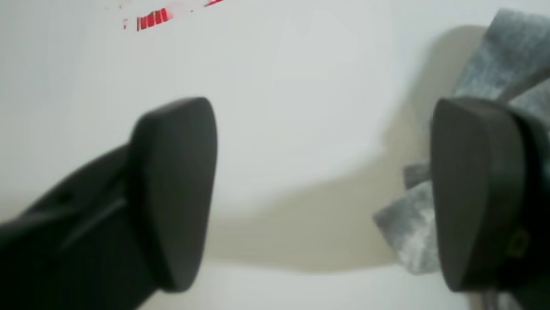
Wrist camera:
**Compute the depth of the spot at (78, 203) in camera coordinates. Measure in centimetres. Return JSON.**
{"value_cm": 7.9}

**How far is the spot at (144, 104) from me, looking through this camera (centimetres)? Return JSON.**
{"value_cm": 26.8}

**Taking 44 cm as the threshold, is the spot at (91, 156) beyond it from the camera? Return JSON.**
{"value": false}

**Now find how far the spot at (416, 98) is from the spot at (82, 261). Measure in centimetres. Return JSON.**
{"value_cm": 16.4}

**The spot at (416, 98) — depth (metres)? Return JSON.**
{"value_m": 0.202}

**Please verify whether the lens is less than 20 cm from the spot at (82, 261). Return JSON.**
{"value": true}

